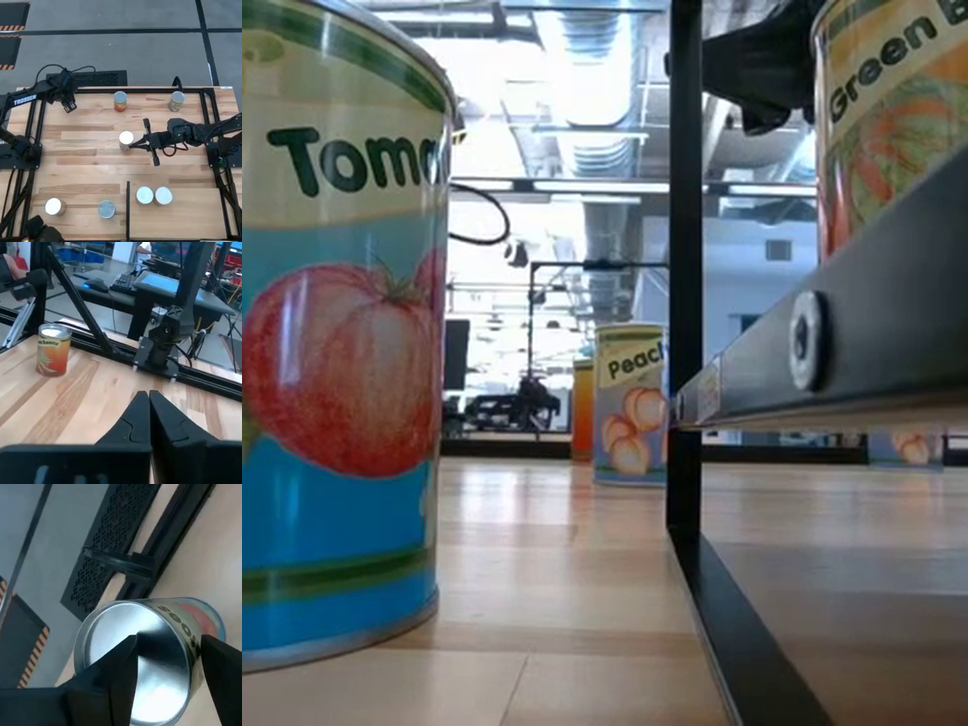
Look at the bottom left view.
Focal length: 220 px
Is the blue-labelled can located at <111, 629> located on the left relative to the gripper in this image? Yep.
